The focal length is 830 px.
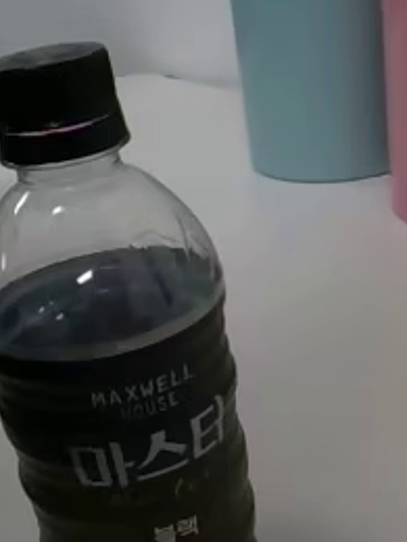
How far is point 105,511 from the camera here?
21.3 cm

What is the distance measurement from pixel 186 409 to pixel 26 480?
0.054 metres

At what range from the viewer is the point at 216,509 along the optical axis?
22.7 centimetres

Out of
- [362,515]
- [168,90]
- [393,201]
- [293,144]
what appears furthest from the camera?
[168,90]

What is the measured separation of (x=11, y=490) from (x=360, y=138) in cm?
41.1

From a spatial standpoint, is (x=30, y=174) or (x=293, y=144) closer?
(x=30, y=174)

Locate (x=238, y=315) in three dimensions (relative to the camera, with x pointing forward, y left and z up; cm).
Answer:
(47.2, -2.0, -2.6)

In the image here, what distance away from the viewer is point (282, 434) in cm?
36.1

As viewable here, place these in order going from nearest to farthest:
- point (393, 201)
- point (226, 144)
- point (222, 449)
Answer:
point (222, 449), point (393, 201), point (226, 144)

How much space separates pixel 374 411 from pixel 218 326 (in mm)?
175

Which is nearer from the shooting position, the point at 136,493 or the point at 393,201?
the point at 136,493

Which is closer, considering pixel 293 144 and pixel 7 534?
pixel 7 534

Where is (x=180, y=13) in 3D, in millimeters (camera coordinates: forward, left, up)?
(1055, 29, 312)

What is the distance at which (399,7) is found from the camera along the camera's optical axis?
51.2 centimetres

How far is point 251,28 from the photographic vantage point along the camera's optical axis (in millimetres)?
649

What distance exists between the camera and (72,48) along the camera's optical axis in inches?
7.89

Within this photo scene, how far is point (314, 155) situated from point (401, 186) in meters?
0.111

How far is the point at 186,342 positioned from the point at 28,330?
0.127ft

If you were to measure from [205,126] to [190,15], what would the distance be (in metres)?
0.222

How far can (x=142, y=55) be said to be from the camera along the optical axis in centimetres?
117.0

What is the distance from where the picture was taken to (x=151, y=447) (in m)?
0.206

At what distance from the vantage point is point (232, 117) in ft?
2.946

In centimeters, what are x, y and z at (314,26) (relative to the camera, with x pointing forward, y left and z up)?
(61.5, -7.8, 17.3)
